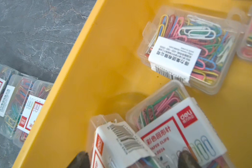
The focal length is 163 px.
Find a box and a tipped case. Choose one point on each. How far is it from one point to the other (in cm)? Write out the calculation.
Box: at (190, 49), depth ≈ 12.0 cm
Tipped case: at (122, 163), depth ≈ 9.2 cm
Offset in the image plane ≈ 7.9 cm
Depth offset = 12.0 − 9.2 = 2.8 cm
Distance = √(offset in the image plane² + depth offset²) = √(7.9² + 2.8²) = 8.4 cm
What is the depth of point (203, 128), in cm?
10.0
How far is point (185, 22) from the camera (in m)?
0.133
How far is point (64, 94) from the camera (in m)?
0.108
